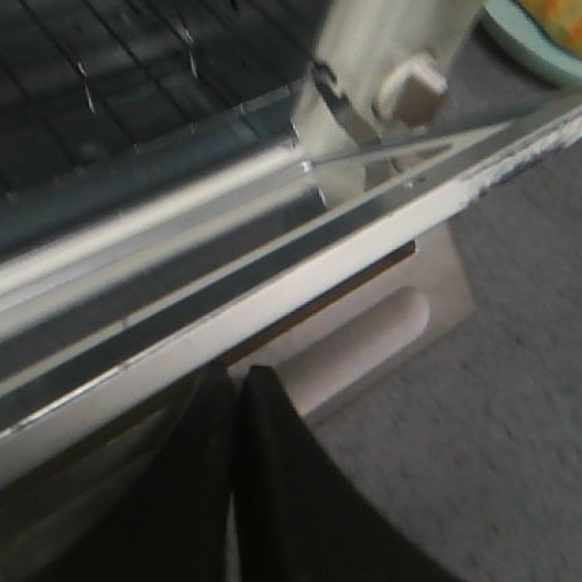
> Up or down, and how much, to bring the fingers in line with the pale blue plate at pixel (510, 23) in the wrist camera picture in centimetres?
4.1 centimetres up
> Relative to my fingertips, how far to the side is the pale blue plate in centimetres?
17.9 centimetres right
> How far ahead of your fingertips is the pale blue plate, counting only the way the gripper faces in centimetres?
roughly 34.7 centimetres
